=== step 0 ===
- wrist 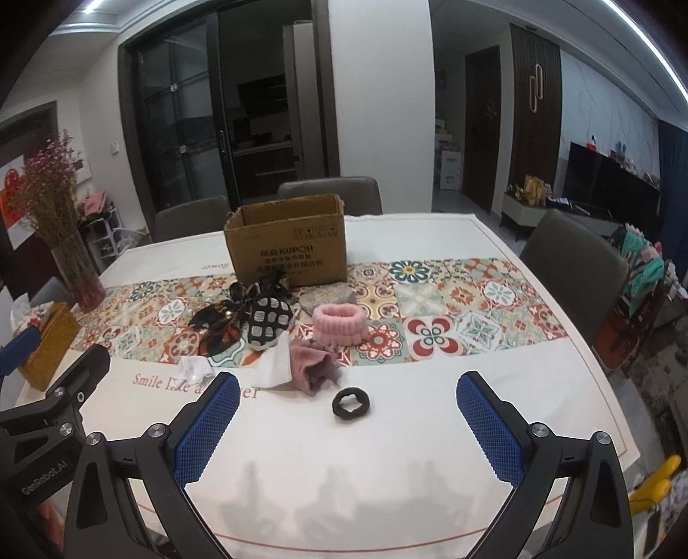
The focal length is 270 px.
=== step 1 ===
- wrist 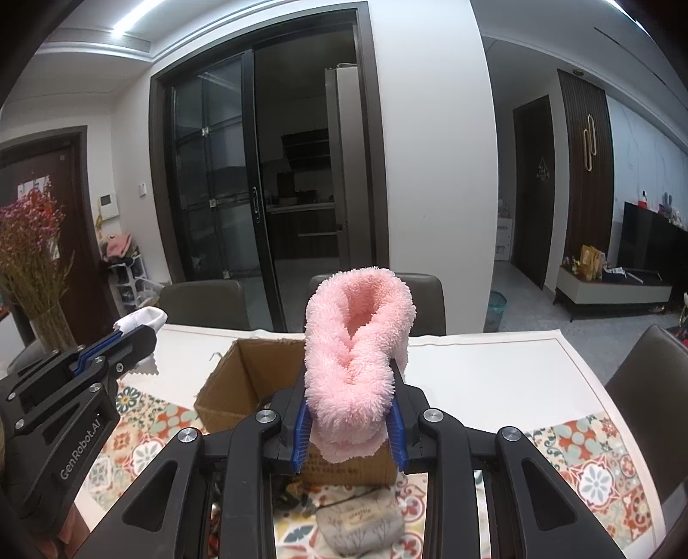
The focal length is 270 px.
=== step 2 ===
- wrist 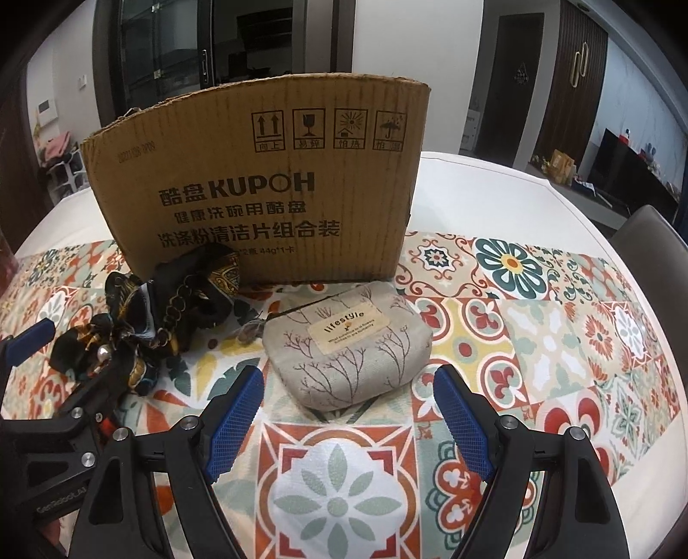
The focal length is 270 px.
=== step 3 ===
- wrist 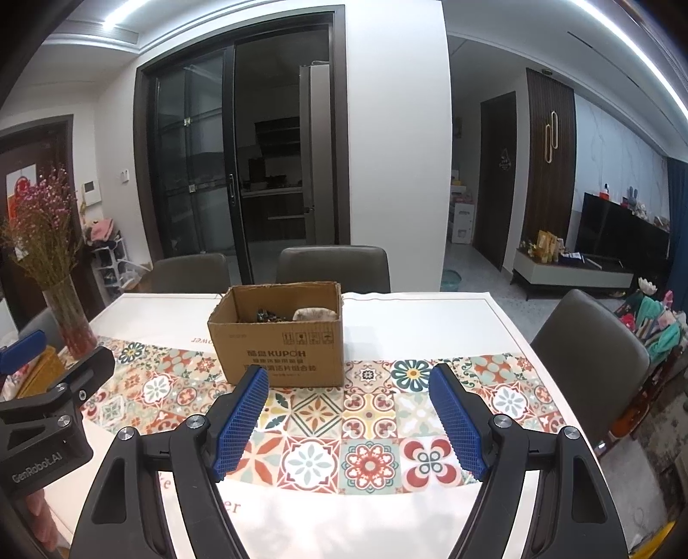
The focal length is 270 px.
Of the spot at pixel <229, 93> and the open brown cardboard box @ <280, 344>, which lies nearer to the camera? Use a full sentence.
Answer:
When the spot at pixel <229, 93> and the open brown cardboard box @ <280, 344> are compared by distance to the camera, the closer is the open brown cardboard box @ <280, 344>.
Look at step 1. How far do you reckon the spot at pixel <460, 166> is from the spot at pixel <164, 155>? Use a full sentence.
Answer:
distance from the spot at pixel <460, 166> to the spot at pixel <164, 155> is roughly 1904 millimetres
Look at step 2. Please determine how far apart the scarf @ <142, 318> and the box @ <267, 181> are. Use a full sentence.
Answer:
The scarf @ <142, 318> and the box @ <267, 181> sit about 116 millimetres from each other.
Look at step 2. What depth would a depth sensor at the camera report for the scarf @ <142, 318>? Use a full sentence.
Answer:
The scarf @ <142, 318> sits 130 millimetres from the camera.
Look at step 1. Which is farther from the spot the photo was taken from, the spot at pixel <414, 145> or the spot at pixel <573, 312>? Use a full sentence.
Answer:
Of the two, the spot at pixel <414, 145> and the spot at pixel <573, 312>, the farther is the spot at pixel <573, 312>.
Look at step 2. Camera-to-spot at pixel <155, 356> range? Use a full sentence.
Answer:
The estimated depth of the spot at pixel <155, 356> from the camera is 134 millimetres.
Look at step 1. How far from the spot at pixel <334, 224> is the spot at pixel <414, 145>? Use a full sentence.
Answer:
The 3D distance between the spot at pixel <414, 145> and the spot at pixel <334, 224> comes to 2231 millimetres.
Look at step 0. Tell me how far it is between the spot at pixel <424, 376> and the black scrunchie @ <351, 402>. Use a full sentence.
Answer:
Measured point to point, the spot at pixel <424, 376> and the black scrunchie @ <351, 402> are 113 millimetres apart.
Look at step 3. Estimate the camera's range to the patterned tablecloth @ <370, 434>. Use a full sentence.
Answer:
Along the camera's viewing axis, the patterned tablecloth @ <370, 434> is 386 millimetres out.
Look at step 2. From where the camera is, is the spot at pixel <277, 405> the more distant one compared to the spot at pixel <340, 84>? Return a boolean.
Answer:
True
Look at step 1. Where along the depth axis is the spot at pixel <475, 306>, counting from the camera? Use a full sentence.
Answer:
The depth at the spot at pixel <475, 306> is 1423 millimetres.
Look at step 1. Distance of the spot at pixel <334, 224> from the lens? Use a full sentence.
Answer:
The distance from the camera to the spot at pixel <334, 224> comes out to 3283 millimetres.
